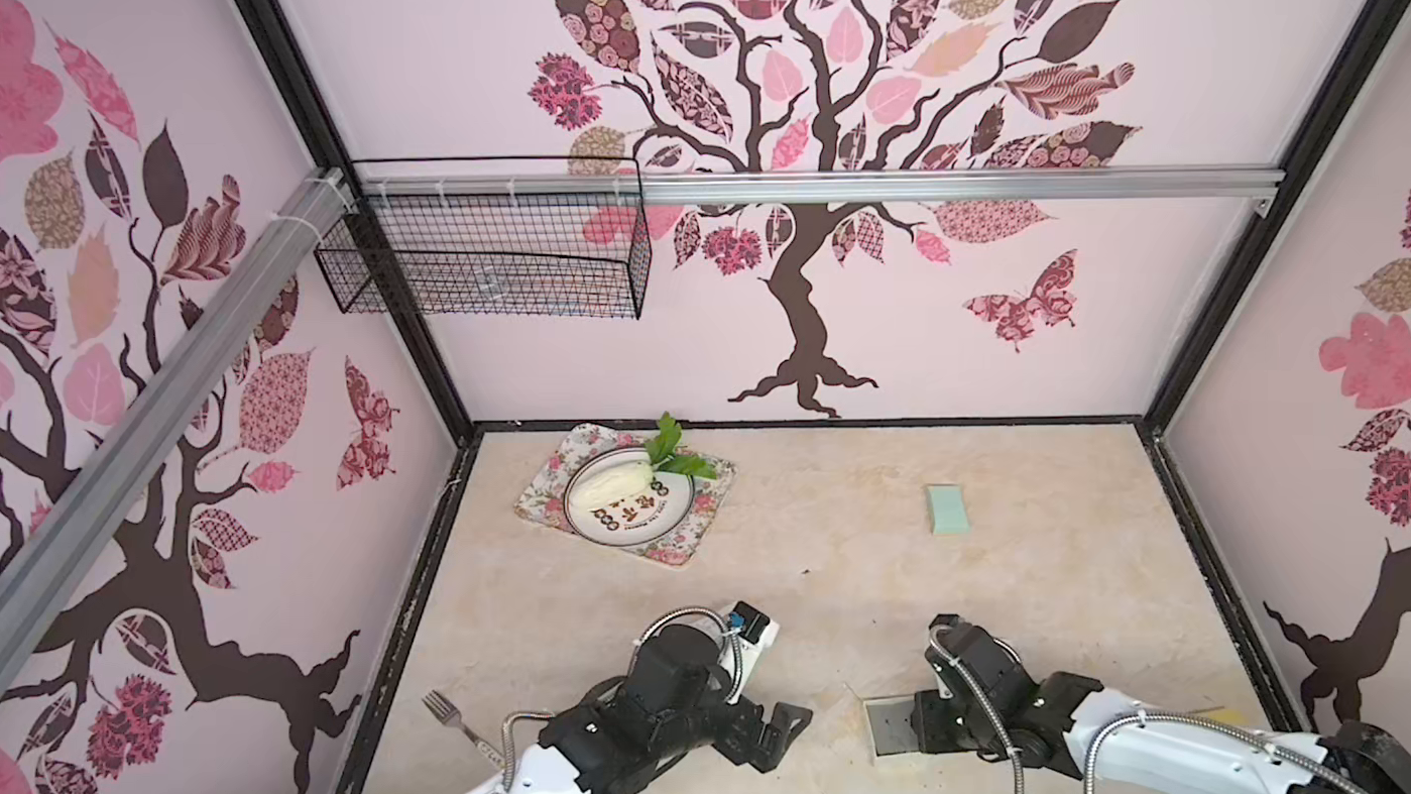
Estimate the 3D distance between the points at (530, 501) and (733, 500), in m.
0.311
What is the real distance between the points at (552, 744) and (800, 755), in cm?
38.5
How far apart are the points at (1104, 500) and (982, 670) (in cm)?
56.8
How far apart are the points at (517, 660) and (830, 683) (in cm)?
41.0
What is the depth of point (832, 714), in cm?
91.4
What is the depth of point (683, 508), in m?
1.087
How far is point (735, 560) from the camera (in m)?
1.062
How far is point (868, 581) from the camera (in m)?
1.036
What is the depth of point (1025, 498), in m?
1.140
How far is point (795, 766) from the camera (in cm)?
87.6
